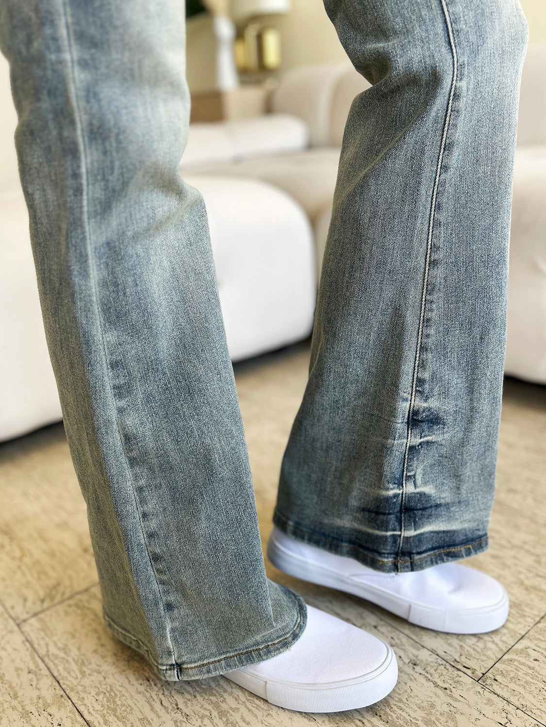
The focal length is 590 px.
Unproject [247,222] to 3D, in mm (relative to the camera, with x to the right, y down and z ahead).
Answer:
(-47, -259, 1080)

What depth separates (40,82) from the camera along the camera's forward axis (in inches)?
12.4

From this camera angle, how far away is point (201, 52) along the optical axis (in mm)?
3559

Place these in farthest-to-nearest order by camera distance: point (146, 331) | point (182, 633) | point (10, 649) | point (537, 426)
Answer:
point (537, 426)
point (10, 649)
point (182, 633)
point (146, 331)

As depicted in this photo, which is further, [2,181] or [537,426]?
[2,181]

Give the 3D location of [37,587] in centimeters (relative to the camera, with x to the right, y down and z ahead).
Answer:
(-26, 25, 65)

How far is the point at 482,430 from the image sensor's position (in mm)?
504

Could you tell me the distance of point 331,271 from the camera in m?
0.50

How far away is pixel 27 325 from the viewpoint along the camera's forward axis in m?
0.88

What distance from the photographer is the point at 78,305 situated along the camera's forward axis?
365 mm

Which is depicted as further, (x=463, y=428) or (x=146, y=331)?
(x=463, y=428)

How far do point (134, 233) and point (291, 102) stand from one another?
6.96 feet

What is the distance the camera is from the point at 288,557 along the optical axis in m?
0.58

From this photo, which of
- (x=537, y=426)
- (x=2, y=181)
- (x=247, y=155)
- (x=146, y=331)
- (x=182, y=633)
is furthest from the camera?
(x=247, y=155)

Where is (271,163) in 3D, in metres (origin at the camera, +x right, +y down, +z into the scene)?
(-0.01, -0.58, 1.69)

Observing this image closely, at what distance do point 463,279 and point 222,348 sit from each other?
0.20m

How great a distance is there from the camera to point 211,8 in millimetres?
3439

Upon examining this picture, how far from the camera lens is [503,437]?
2.95 feet

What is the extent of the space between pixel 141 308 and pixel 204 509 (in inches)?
6.1

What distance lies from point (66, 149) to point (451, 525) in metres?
0.43

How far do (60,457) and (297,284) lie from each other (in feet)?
1.81

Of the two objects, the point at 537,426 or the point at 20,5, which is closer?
the point at 20,5

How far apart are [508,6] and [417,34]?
3.0 inches
